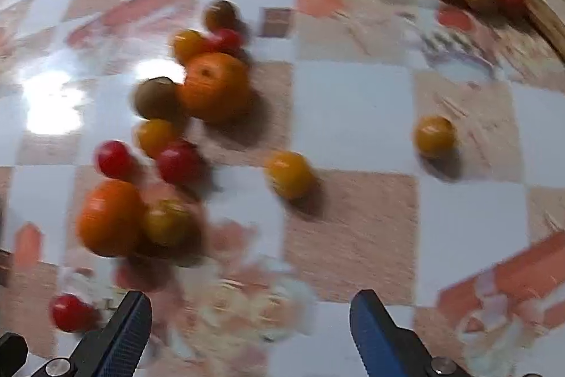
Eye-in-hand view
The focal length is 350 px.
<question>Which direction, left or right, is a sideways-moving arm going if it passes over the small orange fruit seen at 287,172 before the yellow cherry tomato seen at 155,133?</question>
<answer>Left</answer>
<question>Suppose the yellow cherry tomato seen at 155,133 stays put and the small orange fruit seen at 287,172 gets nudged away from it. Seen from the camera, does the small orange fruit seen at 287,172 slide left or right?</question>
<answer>Right</answer>
